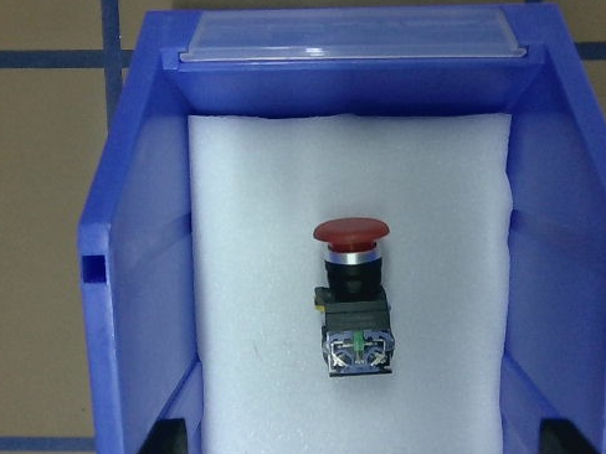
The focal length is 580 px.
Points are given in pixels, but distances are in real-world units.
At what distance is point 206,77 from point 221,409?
0.18 metres

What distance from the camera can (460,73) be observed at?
0.870ft

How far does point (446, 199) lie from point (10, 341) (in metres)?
0.28

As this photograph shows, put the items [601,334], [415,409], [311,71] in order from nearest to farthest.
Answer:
[601,334]
[311,71]
[415,409]

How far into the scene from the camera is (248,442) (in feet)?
1.09

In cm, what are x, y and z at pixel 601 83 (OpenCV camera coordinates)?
(17.1, -8.2, 32.3)

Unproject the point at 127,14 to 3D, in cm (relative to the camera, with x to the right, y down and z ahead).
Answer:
(-9.9, -12.0, 32.7)

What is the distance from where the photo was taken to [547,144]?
0.26 meters

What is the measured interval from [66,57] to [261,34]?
0.13m

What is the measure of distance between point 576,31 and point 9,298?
1.211 ft

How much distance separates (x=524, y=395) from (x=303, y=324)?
12.0 centimetres

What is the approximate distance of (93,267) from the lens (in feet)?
0.69

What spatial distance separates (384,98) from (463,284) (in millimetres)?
110

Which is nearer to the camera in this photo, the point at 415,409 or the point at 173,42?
the point at 173,42

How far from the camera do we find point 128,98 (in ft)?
0.81

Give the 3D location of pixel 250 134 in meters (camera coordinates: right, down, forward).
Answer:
(-0.028, -0.049, 0.304)

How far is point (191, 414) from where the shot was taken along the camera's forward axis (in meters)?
0.31

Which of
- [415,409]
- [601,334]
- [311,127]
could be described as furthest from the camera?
[415,409]

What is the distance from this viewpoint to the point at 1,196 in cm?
34.7

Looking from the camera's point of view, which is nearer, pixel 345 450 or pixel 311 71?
pixel 311 71

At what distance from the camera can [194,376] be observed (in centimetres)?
31.0

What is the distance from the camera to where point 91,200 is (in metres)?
0.21

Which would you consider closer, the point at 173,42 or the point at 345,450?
the point at 173,42
